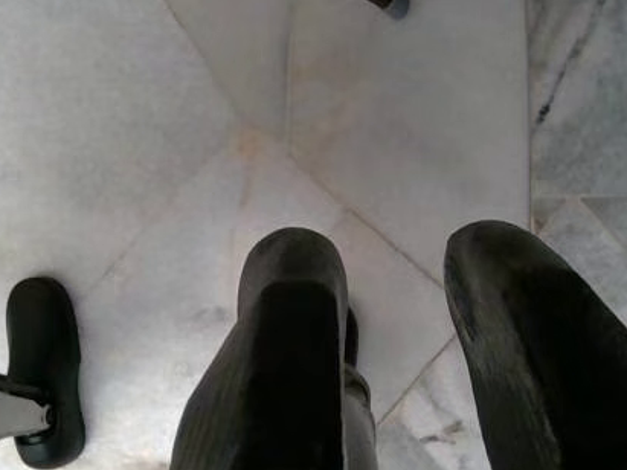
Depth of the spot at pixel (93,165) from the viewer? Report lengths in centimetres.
65.4

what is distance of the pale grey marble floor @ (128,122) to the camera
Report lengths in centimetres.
65.3

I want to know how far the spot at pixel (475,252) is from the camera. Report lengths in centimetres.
9.1

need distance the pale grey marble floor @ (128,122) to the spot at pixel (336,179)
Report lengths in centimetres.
22.9

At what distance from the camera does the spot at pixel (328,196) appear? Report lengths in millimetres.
646

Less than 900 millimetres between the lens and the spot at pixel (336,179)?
Yes

